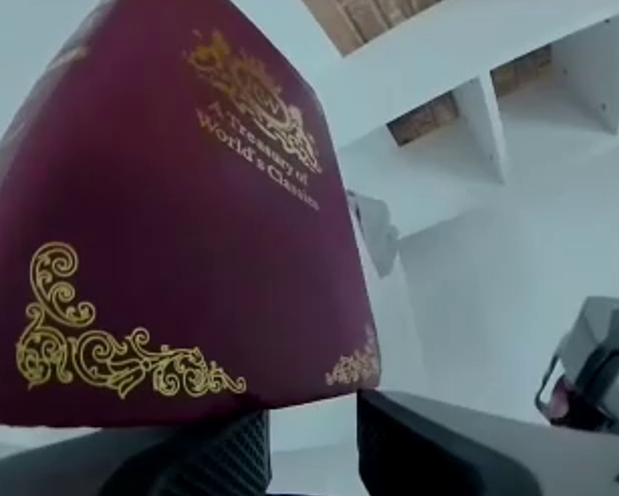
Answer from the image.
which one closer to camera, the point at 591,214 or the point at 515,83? The point at 591,214 is nearer.
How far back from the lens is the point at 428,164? The camera is 63.5cm from the point at 428,164.
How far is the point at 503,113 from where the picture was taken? It's 56.9cm away.
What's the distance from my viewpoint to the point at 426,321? Estimated at 66.2cm.
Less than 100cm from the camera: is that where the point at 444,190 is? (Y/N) Y
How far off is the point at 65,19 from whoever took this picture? The depth is 14.0cm.
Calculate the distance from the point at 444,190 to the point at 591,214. About 32.4cm, straight-line.
